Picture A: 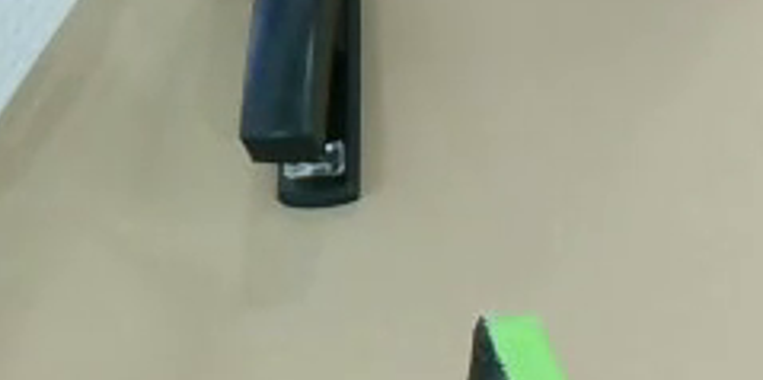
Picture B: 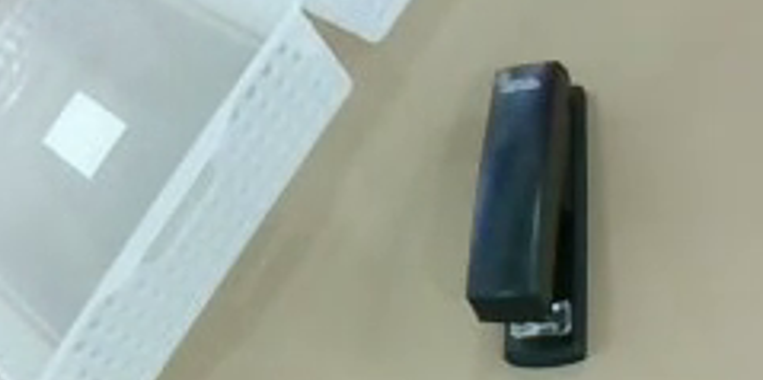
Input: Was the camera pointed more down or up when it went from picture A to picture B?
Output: up
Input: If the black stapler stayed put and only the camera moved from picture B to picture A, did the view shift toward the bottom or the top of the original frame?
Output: the bottom
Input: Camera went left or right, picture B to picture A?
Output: right
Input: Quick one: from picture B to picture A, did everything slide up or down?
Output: up
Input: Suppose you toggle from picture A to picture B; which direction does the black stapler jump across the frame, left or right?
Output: right
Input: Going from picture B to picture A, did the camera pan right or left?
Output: right
